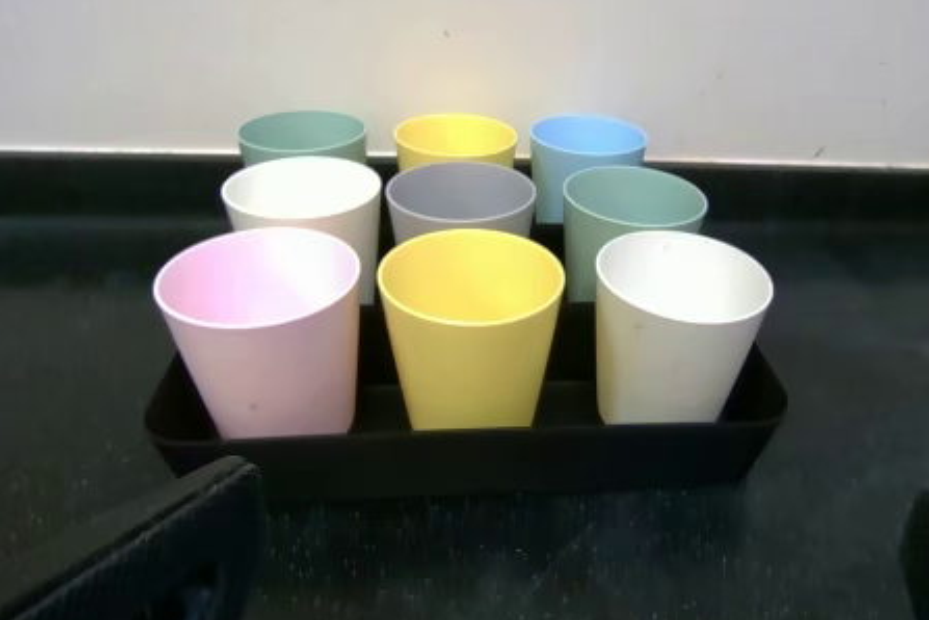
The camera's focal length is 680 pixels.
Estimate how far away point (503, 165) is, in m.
0.43
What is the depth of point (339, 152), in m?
0.41
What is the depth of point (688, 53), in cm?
48.2
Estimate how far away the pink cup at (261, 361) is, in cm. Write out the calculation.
Actual size: about 9.1 cm
Edges: (254, 230), (266, 436)
Size in pixels = sqrt((266 - 254)^2 + (436 - 230)^2) = 206 px
Distance = focal length * actual size / size in pixels = 680 * 9.1 / 206 = 30.0 cm
